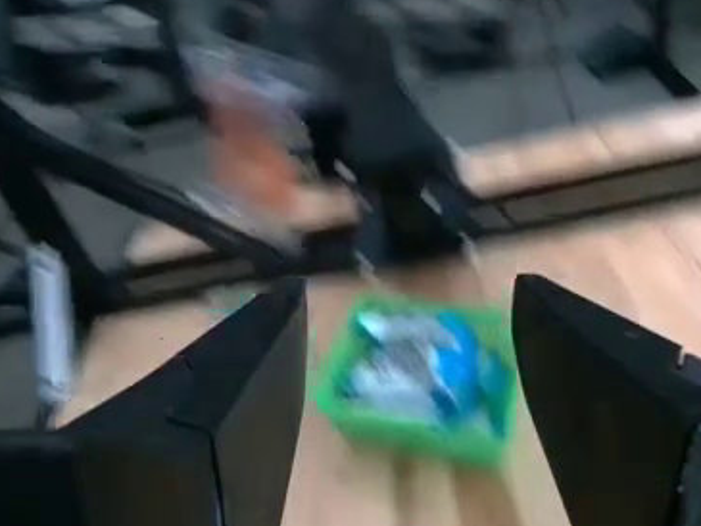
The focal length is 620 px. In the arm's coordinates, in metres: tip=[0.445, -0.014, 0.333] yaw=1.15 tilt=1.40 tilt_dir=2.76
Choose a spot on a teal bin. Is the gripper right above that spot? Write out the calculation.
Teal bin: at (469, 444)
Going straight down, the gripper lands: below the picture
Error right in the picture ~ -0.004 m
Error up in the picture ~ 0.194 m
Picture right, in the arm's axes = (cos(yaw), sin(yaw)) = (cos(1.15), sin(1.15)) = (0.408, 0.913)
Picture up, in the arm's axes = (-sin(yaw), cos(yaw)) = (-0.913, 0.408)
Move = error right * picture right + error up * picture up = -0.004 * (0.408, 0.913) + 0.194 * (-0.913, 0.408) = (-0.179, 0.075) m
Goal = tip + move = (0.445, -0.014) + (-0.179, 0.075) = (0.266, 0.061) m
Length of the move = sqrt((-0.179)**2 + 0.075**2) = 0.194 m
Lined up (within 0.02 m)? 0.194 >= 0.02, so no
